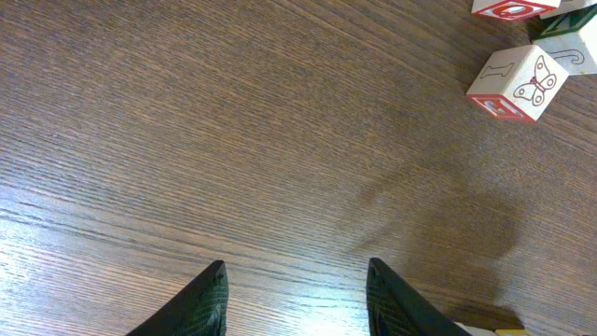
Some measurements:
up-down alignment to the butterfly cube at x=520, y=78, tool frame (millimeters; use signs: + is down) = -45
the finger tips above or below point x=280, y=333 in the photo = above
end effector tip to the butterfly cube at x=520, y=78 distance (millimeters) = 160
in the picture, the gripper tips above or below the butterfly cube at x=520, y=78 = below
